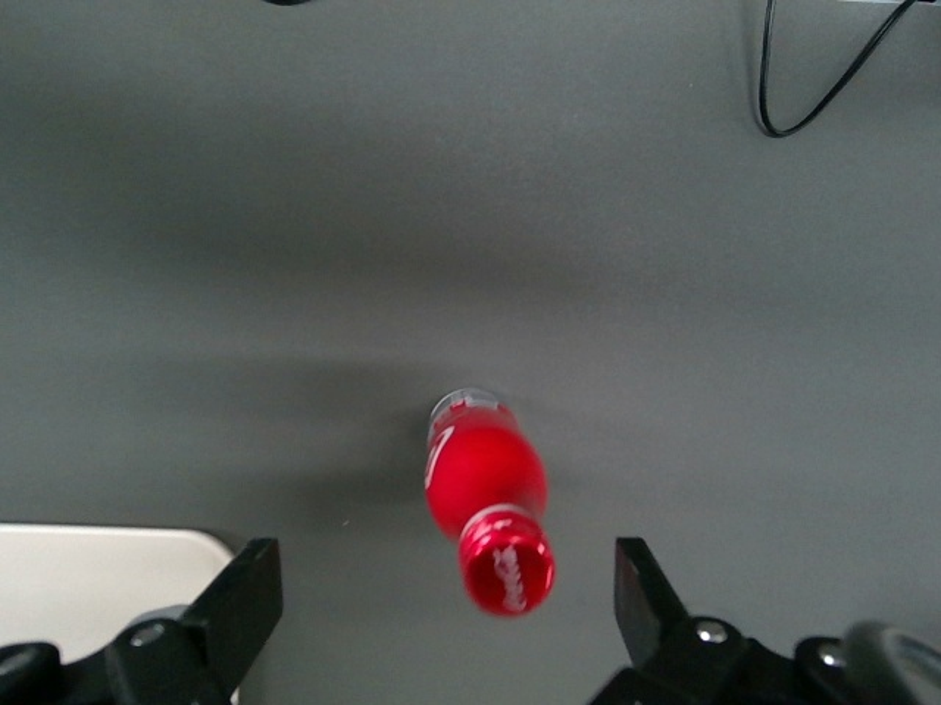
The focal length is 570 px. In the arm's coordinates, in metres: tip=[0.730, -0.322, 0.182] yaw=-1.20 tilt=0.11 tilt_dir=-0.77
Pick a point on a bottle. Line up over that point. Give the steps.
Bottle: at (485, 497)
Going straight down, the gripper lands at: (436, 475)
Offset right in the picture ≈ 0.016 m
Offset up in the picture ≈ 0.000 m
Picture right, in the arm's axes = (cos(yaw), sin(yaw)) = (cos(-1.20), sin(-1.20)) = (0.362, -0.932)
Picture up, in the arm's axes = (-sin(yaw), cos(yaw)) = (0.932, 0.362)
Move = offset right · picture right + offset up · picture up = 0.016 · (0.362, -0.932) + 0.000 · (0.932, 0.362) = (0.006, -0.015) m
Goal = tip + move = (0.730, -0.322) + (0.006, -0.015) = (0.736, -0.337) m
Distance to move = √(0.006² + (-0.015)²) = 0.016 m
Already lined up (within 0.02 m)? 0.016 < 0.02, so yes
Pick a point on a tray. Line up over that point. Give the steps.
Tray: at (105, 573)
Going straight down, the gripper lands at: (436, 475)
Offset right in the picture ≈ -0.197 m
Offset up in the picture ≈ -0.087 m
Picture right, in the arm's axes = (cos(yaw), sin(yaw)) = (cos(-1.20), sin(-1.20)) = (0.362, -0.932)
Picture up, in the arm's axes = (-sin(yaw), cos(yaw)) = (0.932, 0.362)
Move = offset right · picture right + offset up · picture up = -0.197 · (0.362, -0.932) + (-0.087) · (0.932, 0.362) = (-0.152, 0.152) m
Goal = tip + move = (0.730, -0.322) + (-0.152, 0.152) = (0.578, -0.170) m
Distance to move = √((-0.152)² + 0.152²) = 0.215 m
Already lined up (within 0.02 m)? 0.215 ≥ 0.02, so no
